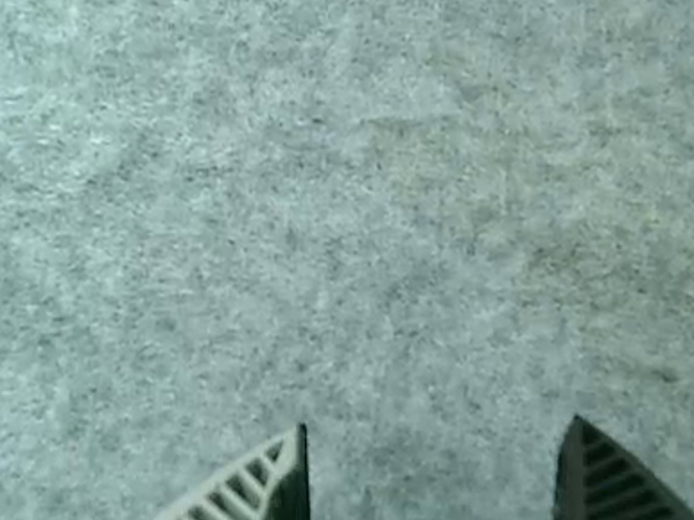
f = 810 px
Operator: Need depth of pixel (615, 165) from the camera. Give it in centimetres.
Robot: Roughly 19.8 centimetres.
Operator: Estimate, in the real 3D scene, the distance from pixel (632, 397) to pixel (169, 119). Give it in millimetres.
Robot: Estimated: 125 millimetres.
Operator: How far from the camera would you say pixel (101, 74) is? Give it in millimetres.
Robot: The camera is 202 millimetres from pixel (101, 74).
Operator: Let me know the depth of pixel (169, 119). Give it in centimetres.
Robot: Close to 19.8 centimetres.
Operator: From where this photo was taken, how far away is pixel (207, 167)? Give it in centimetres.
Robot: 19.4 centimetres from the camera.
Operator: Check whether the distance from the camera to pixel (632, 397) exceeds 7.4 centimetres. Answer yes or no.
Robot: yes
